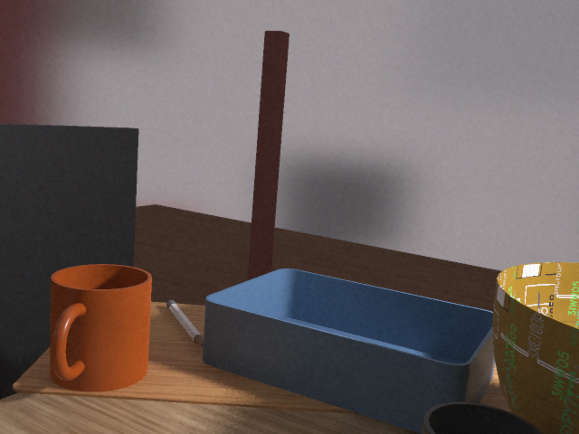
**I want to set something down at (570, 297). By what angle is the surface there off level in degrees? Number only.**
86

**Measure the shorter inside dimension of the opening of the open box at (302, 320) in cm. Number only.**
15.4

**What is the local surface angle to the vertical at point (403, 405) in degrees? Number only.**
0

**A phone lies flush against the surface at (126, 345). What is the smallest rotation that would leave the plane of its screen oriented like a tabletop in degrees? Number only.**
90

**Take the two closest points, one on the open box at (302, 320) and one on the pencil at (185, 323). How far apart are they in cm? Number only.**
0.7

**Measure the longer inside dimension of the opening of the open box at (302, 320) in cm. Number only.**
23.3

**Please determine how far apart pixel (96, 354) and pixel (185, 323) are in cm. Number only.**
15.4

